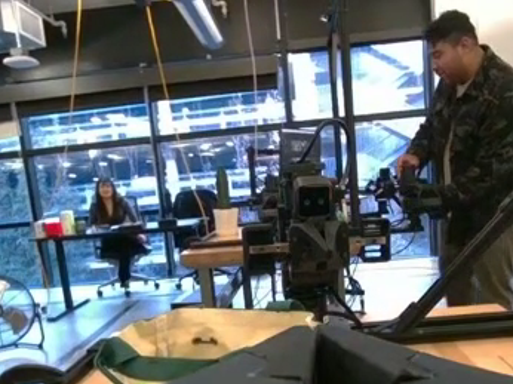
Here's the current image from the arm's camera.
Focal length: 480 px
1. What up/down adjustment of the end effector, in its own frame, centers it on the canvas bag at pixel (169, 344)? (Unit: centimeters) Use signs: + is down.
19.0
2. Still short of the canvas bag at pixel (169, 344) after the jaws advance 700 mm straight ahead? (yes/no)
No.
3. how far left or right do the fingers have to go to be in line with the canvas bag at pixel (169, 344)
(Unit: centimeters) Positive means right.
-11.5
